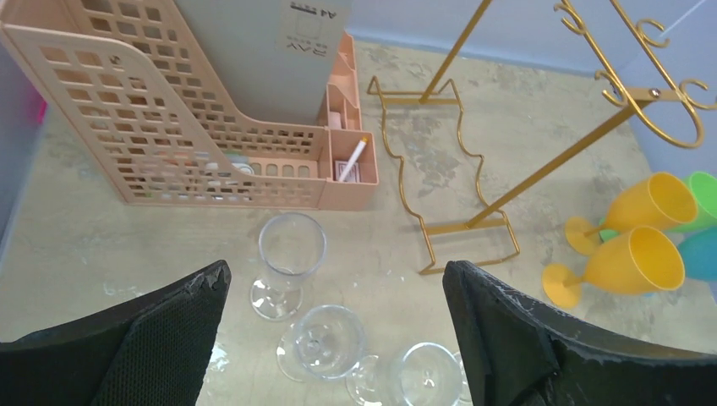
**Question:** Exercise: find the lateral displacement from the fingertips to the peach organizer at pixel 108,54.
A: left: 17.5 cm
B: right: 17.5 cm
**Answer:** A

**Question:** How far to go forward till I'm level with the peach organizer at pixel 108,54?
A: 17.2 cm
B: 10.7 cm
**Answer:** A

